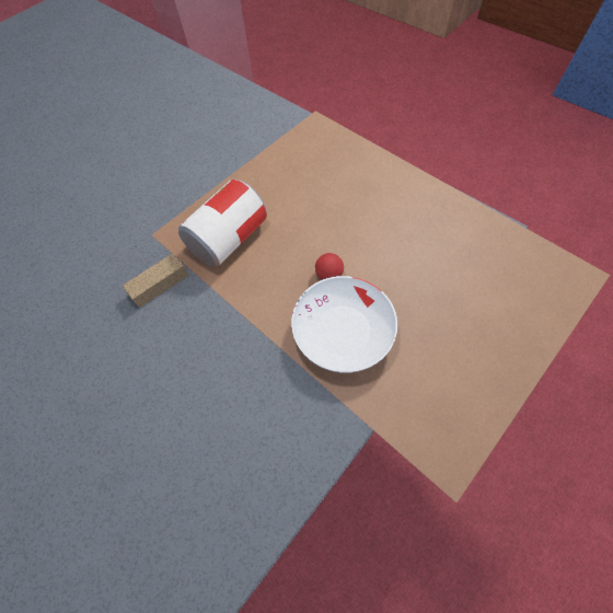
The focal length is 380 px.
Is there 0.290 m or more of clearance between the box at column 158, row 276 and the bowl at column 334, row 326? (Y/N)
N
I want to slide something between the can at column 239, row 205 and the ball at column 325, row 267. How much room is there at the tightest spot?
about 0.103 m
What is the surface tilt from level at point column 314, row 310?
about 30 deg
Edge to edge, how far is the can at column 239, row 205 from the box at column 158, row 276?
about 0.020 m
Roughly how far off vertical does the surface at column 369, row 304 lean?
about 57 deg
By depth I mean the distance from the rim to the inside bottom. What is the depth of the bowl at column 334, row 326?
about 0.028 m
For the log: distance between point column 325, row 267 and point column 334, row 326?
about 0.079 m
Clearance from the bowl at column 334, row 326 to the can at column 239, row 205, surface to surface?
about 0.123 m
